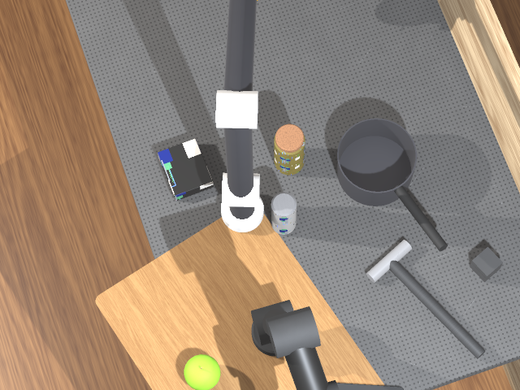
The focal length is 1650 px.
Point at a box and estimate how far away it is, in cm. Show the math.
Position in the image: (185, 169)
Edge pixels: (176, 145), (195, 193)
Size in pixels = √((195 − 176)² + (193 − 145)²) = 52 px
Actual size ≈ 11.3 cm
Depth = focal length × actual size ÷ size in pixels = 1650 × 11.3 ÷ 52 = 358.6 cm
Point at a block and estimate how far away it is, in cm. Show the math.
Position in the image: (486, 264)
Edge pixels: (476, 273), (495, 255)
Size in pixels = √((495 − 476)² + (273 − 255)²) = 26 px
Actual size ≈ 5.7 cm
Depth = focal length × actual size ÷ size in pixels = 1650 × 5.7 ÷ 26 = 361.7 cm
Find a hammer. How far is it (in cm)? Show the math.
Position in the image: (422, 295)
Edge pixels: (385, 257), (482, 354)
Size in pixels = √((482 − 385)² + (354 − 257)²) = 137 px
Actual size ≈ 28.9 cm
Depth = focal length × actual size ÷ size in pixels = 1650 × 28.9 ÷ 137 = 348.1 cm
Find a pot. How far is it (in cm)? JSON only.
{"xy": [381, 168], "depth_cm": 358.6}
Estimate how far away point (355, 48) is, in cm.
368.5
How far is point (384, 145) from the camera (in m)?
3.60
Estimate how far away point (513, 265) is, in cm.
351.5
